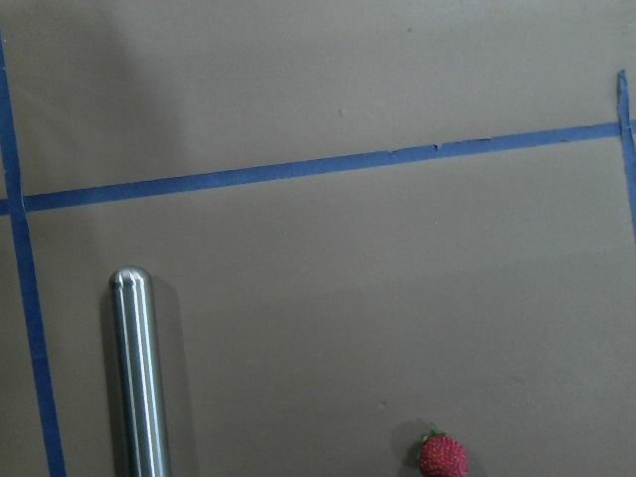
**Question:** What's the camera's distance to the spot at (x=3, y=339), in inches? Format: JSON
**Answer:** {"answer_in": 10.9}

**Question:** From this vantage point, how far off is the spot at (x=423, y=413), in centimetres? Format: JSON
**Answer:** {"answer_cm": 30.1}

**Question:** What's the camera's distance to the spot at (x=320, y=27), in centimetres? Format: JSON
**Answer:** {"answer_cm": 29.5}

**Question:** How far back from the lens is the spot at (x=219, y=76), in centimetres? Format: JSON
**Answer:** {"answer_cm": 28.9}

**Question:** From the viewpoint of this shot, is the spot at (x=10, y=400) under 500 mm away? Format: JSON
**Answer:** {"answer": true}

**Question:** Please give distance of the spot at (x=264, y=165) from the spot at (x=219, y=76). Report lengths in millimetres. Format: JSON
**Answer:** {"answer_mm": 62}

